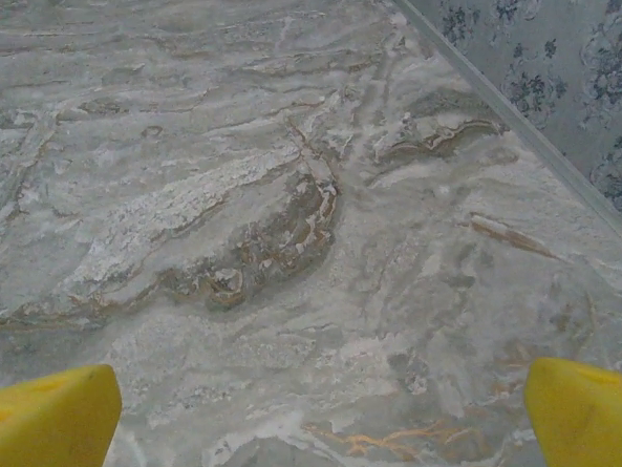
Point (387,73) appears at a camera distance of 12 inches.
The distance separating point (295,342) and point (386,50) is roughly 10 inches.
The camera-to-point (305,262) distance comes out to 9 inches.
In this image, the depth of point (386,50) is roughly 13 inches.
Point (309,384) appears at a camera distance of 7 inches.
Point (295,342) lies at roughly 8 inches from the camera.
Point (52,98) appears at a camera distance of 12 inches.
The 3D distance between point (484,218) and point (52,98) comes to 13 inches.
